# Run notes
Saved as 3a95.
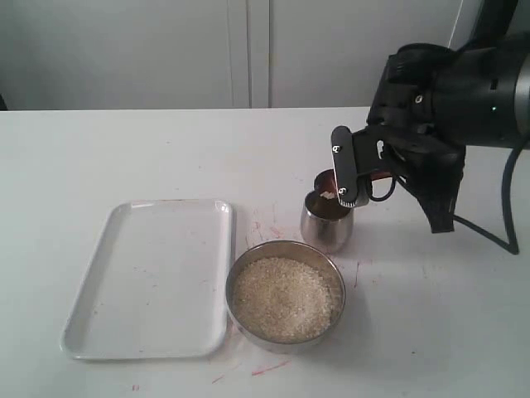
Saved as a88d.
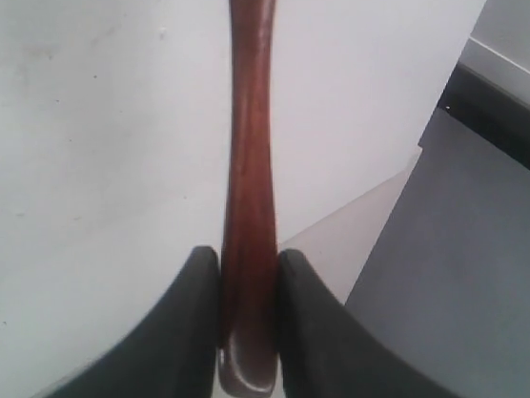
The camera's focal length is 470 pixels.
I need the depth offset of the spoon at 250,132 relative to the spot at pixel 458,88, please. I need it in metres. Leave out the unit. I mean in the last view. -0.916
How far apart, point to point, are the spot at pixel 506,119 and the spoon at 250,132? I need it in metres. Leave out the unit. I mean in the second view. 1.002
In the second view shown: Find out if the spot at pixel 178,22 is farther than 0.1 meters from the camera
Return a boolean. true
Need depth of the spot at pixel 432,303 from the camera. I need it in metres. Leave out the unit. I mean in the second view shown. 1.093
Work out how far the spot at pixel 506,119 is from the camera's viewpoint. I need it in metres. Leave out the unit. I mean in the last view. 0.969
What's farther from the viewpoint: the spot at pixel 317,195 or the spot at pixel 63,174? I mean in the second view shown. spot at pixel 317,195
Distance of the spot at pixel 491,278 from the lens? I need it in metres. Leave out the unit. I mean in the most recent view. 0.996
